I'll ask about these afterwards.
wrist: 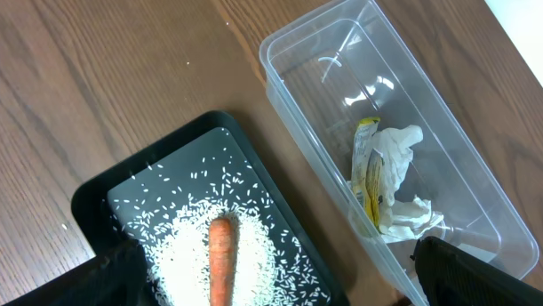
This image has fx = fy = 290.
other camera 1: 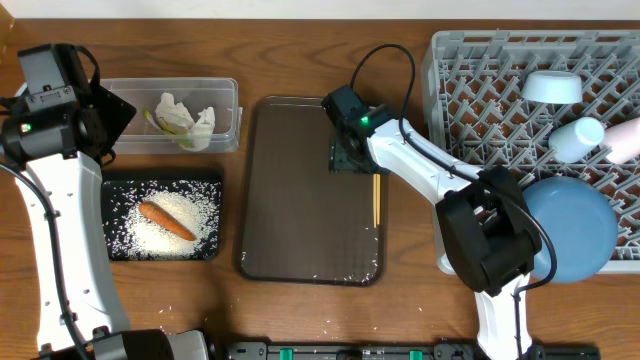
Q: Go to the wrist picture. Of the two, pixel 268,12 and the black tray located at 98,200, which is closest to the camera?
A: The black tray located at 98,200.
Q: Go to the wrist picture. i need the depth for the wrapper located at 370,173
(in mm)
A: About 298 millimetres.
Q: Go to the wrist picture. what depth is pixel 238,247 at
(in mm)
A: About 335 millimetres.
